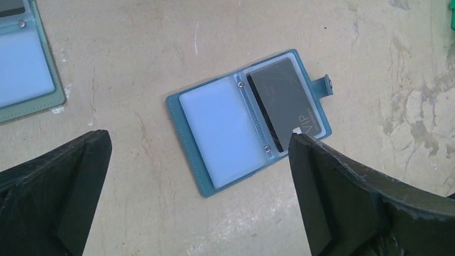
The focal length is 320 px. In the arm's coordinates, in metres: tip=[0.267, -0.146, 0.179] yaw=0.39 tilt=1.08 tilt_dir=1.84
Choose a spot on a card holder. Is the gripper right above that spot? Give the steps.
Card holder: at (225, 131)
Where the gripper would land: (165, 148)
Gap right in the image ≈ 0.057 m
Gap up in the image ≈ 0.017 m
Image right, in the arm's axes = (cos(yaw), sin(yaw)) = (cos(0.39), sin(0.39)) = (0.925, 0.380)
Image up, in the arm's axes = (-sin(yaw), cos(yaw)) = (-0.380, 0.925)
Move = gap right × image right + gap up × image up = 0.057 × (0.925, 0.380) + 0.017 × (-0.380, 0.925) = (0.046, 0.037) m
New position = tip + move = (0.267, -0.146) + (0.046, 0.037) = (0.313, -0.109) m
Distance to move = √(0.046² + 0.037²) = 0.059 m
Lined up (within 0.02 m)? 0.059 ≥ 0.02, so no
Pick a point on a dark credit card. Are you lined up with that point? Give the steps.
Dark credit card: at (274, 82)
Where the gripper would land: (165, 148)
Gap right in the image ≈ 0.109 m
Gap up in the image ≈ 0.069 m
Image right, in the arm's axes = (cos(yaw), sin(yaw)) = (cos(0.39), sin(0.39)) = (0.925, 0.380)
Image up, in the arm's axes = (-sin(yaw), cos(yaw)) = (-0.380, 0.925)
Move = gap right × image right + gap up × image up = 0.109 × (0.925, 0.380) + 0.069 × (-0.380, 0.925) = (0.075, 0.105) m
New position = tip + move = (0.267, -0.146) + (0.075, 0.105) = (0.342, -0.041) m
Distance to move = √(0.075² + 0.105²) = 0.129 m
Lined up (within 0.02 m)? 0.129 ≥ 0.02, so no
